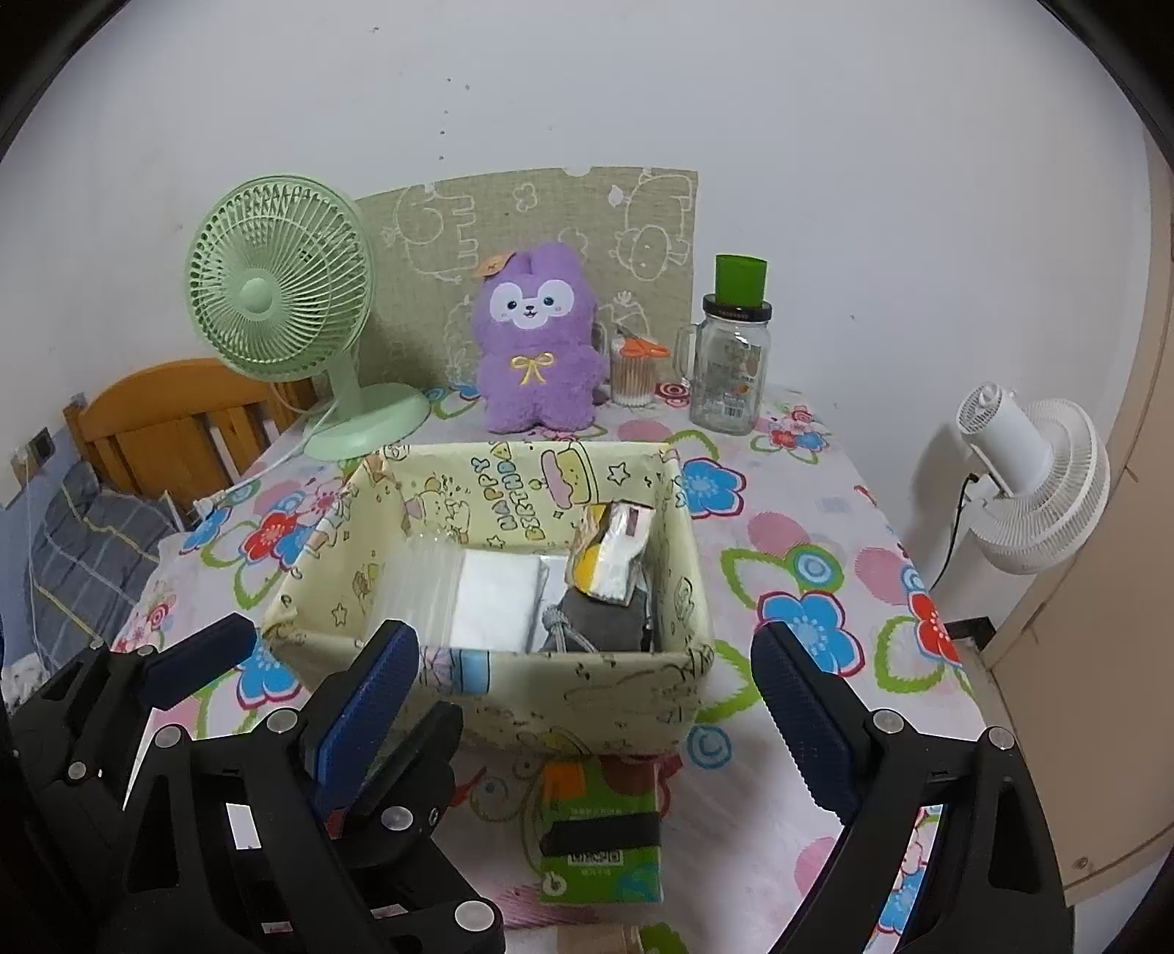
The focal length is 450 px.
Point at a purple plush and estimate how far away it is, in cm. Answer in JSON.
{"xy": [539, 337], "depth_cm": 43.9}
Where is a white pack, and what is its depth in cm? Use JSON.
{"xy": [499, 602], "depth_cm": 26.1}
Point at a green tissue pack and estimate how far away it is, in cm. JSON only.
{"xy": [602, 836], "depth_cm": 15.7}
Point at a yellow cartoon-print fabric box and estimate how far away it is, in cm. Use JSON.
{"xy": [587, 690], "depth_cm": 15.6}
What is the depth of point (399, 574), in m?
0.272
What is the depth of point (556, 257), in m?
0.459
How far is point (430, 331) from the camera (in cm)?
55.0
